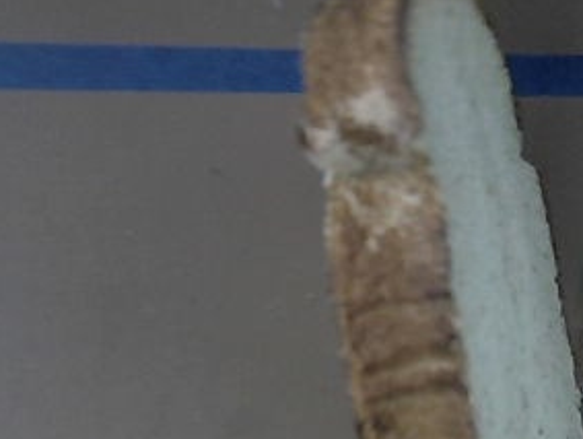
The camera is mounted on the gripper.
Give me the depth of the surface at (343,246). Measure in cm. Return JSON. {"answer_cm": 13.7}
What distance is the surface at (182,345) from the camera at (cm)? Return JSON. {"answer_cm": 24.1}
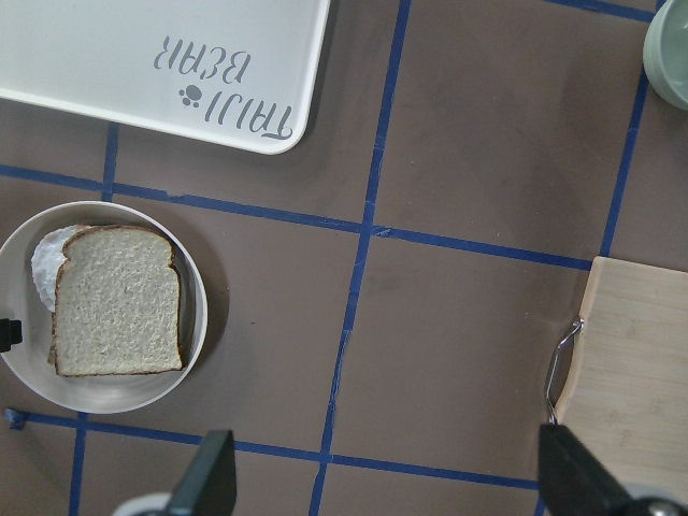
Give me the depth of the surface at (51,267). Measure in cm. Return JSON. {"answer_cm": 44.9}
What distance is the surface at (288,17) from the camera at (cm)? Return JSON. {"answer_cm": 44.5}
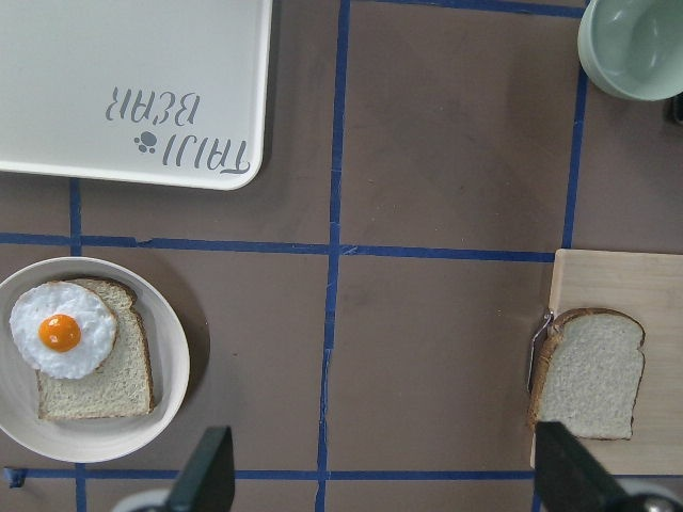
Give me the depth of the surface at (549,406). Measure in cm. Return JSON. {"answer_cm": 49.4}
What distance is the surface at (60,65) from the camera at (cm)? Return JSON. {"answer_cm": 44.4}
